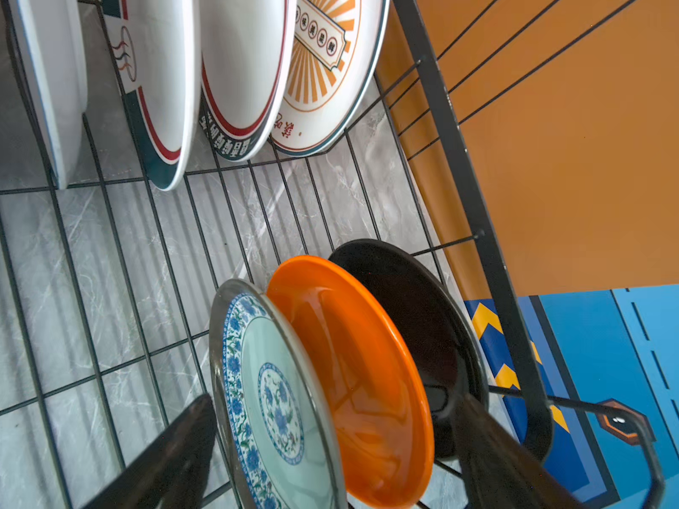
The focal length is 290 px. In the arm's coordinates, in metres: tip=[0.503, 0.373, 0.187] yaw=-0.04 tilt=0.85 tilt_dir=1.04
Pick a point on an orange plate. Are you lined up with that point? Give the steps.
Orange plate: pixel (351, 352)
Spot straight below the gripper: (312, 397)
Error right in the picture ≈ 0.040 m
Error up in the picture ≈ 0.012 m
Picture right, in the arm's axes = (cos(yaw), sin(yaw)) = (cos(-0.04), sin(-0.04)) = (0.999, -0.040)
Picture up, in the arm's axes = (-sin(yaw), cos(yaw)) = (0.040, 0.999)
Move = error right × picture right + error up × picture up = 0.040 × (0.999, -0.040) + 0.012 × (0.040, 0.999) = (0.040, 0.010) m
Goal = tip + move = (0.503, 0.373) + (0.040, 0.010) = (0.543, 0.383) m
Length of the move = √(0.040² + 0.010²) = 0.041 m
Lined up (within 0.02 m)? 0.041 ≥ 0.02, so no
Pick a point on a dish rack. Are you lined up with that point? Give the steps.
Dish rack: pixel (460, 176)
Spot straight below the gripper: (312, 397)
Error right in the picture ≈ 0.103 m
Error up in the picture ≈ 0.113 m
Picture right, in the arm's axes = (cos(yaw), sin(yaw)) = (cos(-0.04), sin(-0.04)) = (0.999, -0.040)
Picture up, in the arm's axes = (-sin(yaw), cos(yaw)) = (0.040, 0.999)
Move = error right × picture right + error up × picture up = 0.103 × (0.999, -0.040) + 0.113 × (0.040, 0.999) = (0.107, 0.109) m
Goal = tip + move = (0.503, 0.373) + (0.107, 0.109) = (0.610, 0.482) m
Length of the move = √(0.107² + 0.109²) = 0.153 m
Lined up (within 0.02 m)? 0.153 ≥ 0.02, so no
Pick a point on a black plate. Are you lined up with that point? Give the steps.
Black plate: pixel (417, 317)
Spot straight below the gripper: (312, 397)
Error right in the picture ≈ 0.078 m
Error up in the picture ≈ 0.030 m
Picture right, in the arm's axes = (cos(yaw), sin(yaw)) = (cos(-0.04), sin(-0.04)) = (0.999, -0.040)
Picture up, in the arm's axes = (-sin(yaw), cos(yaw)) = (0.040, 0.999)
Move = error right × picture right + error up × picture up = 0.078 × (0.999, -0.040) + 0.030 × (0.040, 0.999) = (0.079, 0.027) m
Goal = tip + move = (0.503, 0.373) + (0.079, 0.027) = (0.582, 0.400) m
Length of the move = √(0.079² + 0.027²) = 0.083 m
Lined up (within 0.02 m)? 0.083 ≥ 0.02, so no
